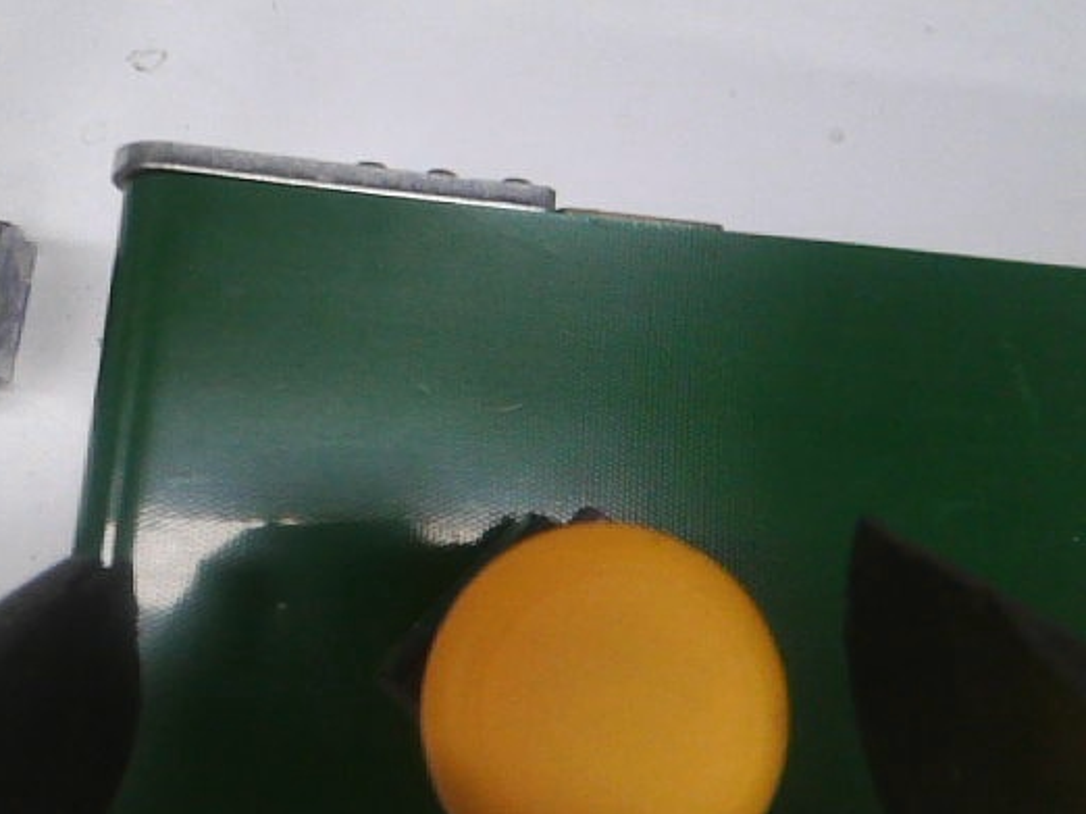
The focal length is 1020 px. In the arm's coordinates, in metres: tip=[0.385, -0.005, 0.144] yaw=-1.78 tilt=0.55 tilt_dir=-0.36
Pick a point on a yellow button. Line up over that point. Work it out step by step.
Yellow button: pixel (606, 702)
Going straight down, the gripper lands at: (487, 680)
Gap right in the picture: about 0.008 m
Gap up in the picture: about 0.000 m
Picture right, in the arm's axes = (cos(yaw), sin(yaw)) = (cos(-1.78), sin(-1.78)) = (-0.208, -0.978)
Picture up, in the arm's axes = (-sin(yaw), cos(yaw)) = (0.978, -0.208)
Move = gap right * picture right + gap up * picture up = 0.008 * (-0.208, -0.978) + 0.000 * (0.978, -0.208) = (-0.002, -0.008) m
Goal = tip + move = (0.385, -0.005) + (-0.002, -0.008) = (0.383, -0.013) m
Length of the move = sqrt((-0.002)^2 + (-0.008)^2) = 0.008 m
Lined up before moving (within 0.02 m)? 0.008 < 0.02, so yes
